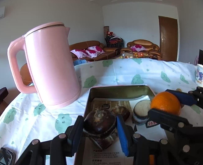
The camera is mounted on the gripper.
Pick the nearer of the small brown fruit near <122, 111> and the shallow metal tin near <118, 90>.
the small brown fruit

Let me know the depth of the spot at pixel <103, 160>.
roughly 11.0 cm

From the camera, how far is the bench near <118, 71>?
roughly 36.1 cm

